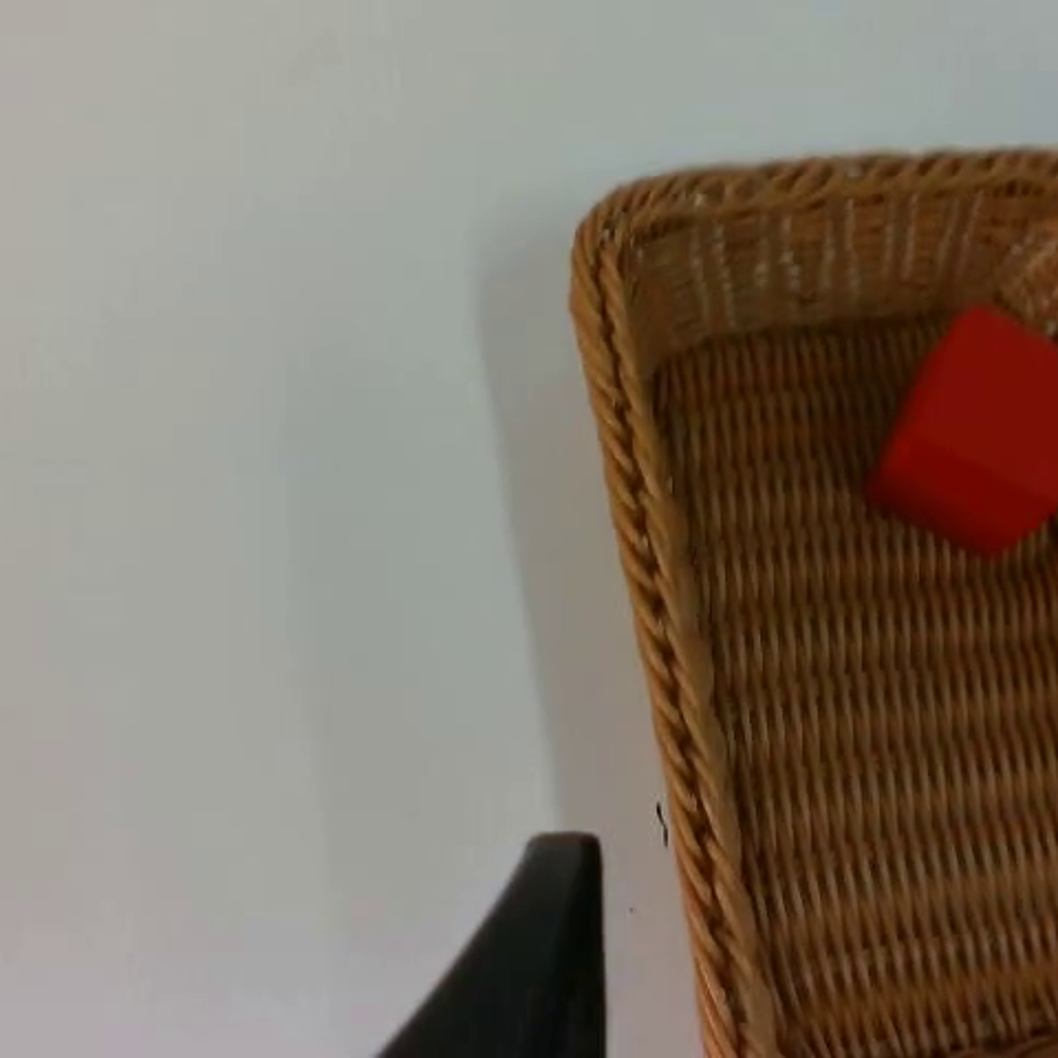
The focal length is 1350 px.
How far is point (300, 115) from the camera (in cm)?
48.1
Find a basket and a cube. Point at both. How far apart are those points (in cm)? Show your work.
Basket: at (997, 803), depth ~ 41.8 cm
Cube: at (988, 441), depth ~ 39.7 cm
Gap across the image ~ 11.0 cm
Depth gap = 41.8 - 39.7 = 2.1 cm
Straight-line distance = sqrt(gap across the image**2 + depth gap**2) = sqrt(11.0**2 + 2.1**2) = 11.2 cm
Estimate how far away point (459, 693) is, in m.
0.42
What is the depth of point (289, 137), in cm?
47.8
